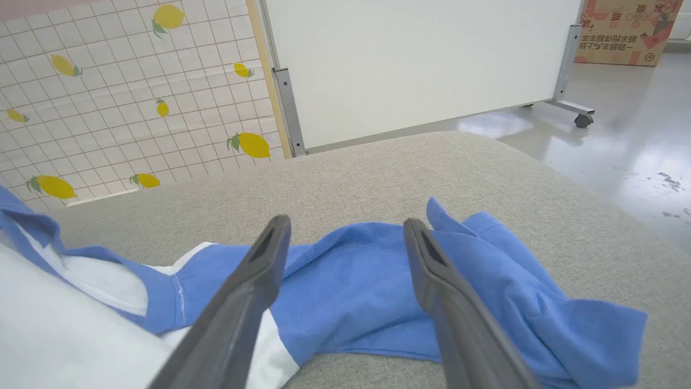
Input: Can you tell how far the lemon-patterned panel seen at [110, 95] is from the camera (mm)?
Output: 697mm or so.
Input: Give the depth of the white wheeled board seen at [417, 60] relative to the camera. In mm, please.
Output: 1026mm.
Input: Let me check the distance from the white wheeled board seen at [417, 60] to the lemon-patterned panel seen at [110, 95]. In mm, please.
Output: I get 943mm.
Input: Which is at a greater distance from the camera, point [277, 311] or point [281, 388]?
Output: That's point [277, 311].
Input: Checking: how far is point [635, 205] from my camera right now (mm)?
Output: Depth: 768mm.
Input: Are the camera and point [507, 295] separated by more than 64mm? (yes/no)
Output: Yes.
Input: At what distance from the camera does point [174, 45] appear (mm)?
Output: 681mm, roughly.
